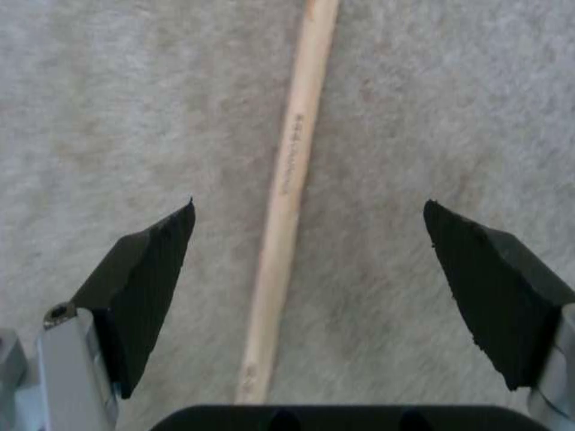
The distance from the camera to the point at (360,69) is 168 mm.
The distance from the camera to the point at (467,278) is 97 mm.
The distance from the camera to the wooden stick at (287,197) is 163 mm.
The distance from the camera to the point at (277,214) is 163 mm.
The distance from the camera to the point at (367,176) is 164 mm.
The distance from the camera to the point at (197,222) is 179 mm.
